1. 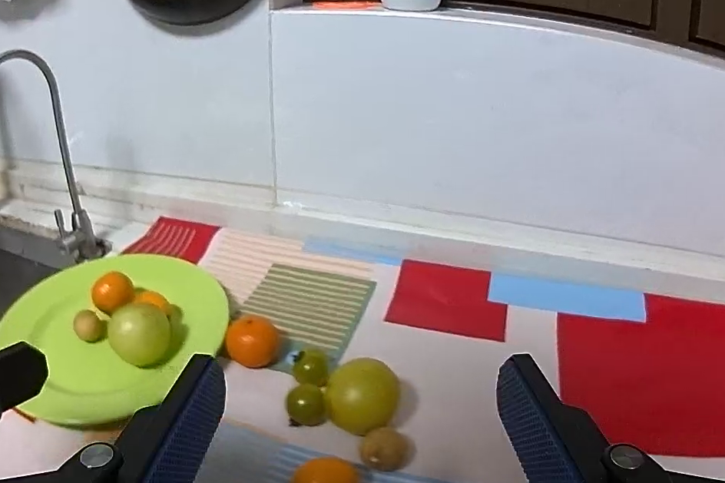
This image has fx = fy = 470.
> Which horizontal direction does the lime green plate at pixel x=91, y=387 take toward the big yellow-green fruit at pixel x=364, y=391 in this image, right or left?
right
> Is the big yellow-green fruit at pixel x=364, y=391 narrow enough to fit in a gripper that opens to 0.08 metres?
Yes.
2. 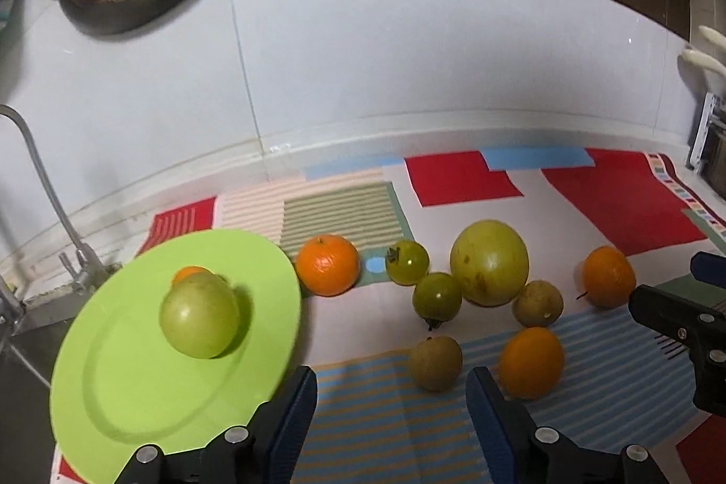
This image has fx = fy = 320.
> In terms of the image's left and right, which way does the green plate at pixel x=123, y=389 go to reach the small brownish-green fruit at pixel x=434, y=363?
right
